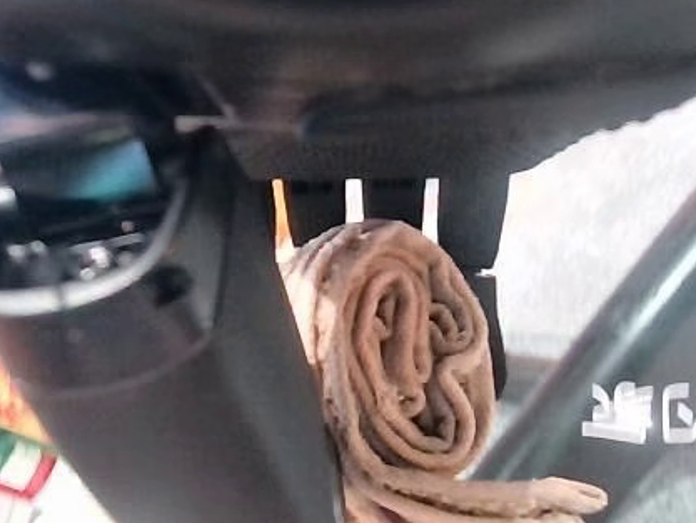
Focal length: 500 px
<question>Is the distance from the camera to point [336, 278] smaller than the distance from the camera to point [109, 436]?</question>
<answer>no</answer>
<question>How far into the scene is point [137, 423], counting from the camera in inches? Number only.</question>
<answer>2.5</answer>
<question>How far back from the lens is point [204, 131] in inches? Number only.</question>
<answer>2.6</answer>
